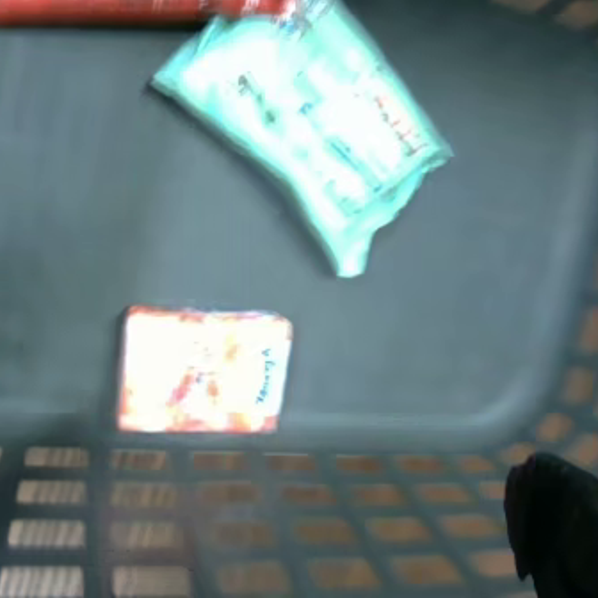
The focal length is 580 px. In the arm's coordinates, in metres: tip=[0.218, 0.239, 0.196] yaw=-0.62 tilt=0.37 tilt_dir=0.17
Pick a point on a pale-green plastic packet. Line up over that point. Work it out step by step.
Pale-green plastic packet: pixel (289, 82)
Where the gripper would land: (146, 276)
Offset right in the picture: about 0.057 m
Offset up in the picture: about 0.084 m
Picture right, in the arm's axes = (cos(yaw), sin(yaw)) = (cos(-0.62), sin(-0.62)) = (0.814, -0.581)
Picture up, in the arm's axes = (-sin(yaw), cos(yaw)) = (0.581, 0.814)
Move = offset right * picture right + offset up * picture up = 0.057 * (0.814, -0.581) + 0.084 * (0.581, 0.814) = (0.095, 0.035) m
New position = tip + move = (0.218, 0.239) + (0.095, 0.035) = (0.313, 0.274) m
Length of the move = sqrt(0.095^2 + 0.035^2) = 0.101 m
Lined up before moving (within 0.02 m)? 0.101 >= 0.02, so no
